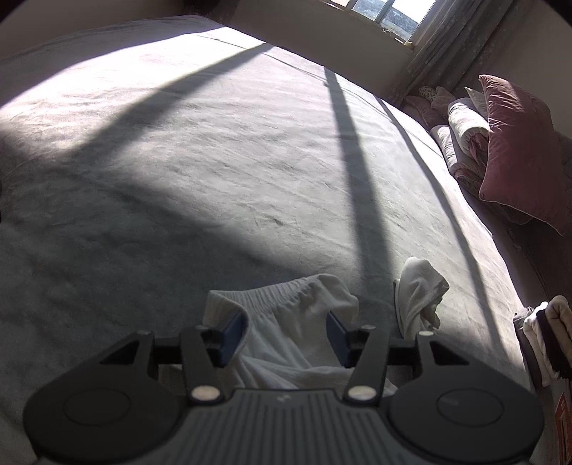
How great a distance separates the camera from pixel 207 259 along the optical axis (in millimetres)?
208

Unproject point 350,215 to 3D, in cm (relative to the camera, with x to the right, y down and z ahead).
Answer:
(8.5, -4.7, 33.7)

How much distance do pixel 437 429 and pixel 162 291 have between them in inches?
7.08

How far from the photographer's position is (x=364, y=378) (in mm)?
66

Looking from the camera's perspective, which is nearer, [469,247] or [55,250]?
[55,250]

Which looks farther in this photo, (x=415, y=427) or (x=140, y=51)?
(x=140, y=51)

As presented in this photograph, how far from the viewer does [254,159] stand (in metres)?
0.325

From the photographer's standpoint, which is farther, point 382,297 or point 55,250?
point 382,297

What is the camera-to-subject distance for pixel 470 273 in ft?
1.361

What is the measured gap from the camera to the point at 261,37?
5.726 feet

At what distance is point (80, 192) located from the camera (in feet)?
0.607

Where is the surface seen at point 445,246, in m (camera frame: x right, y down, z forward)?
(0.296, -0.010, 0.427)

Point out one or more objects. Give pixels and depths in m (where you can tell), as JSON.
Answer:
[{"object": "elastic band", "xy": [272, 290]}, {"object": "white cloth", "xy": [420, 297], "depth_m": 0.242}]

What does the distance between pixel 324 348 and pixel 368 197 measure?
0.278m

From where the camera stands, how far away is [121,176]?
21.5 centimetres

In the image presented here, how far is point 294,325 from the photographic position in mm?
183

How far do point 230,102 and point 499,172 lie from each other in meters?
0.846

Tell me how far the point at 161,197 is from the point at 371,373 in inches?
8.83
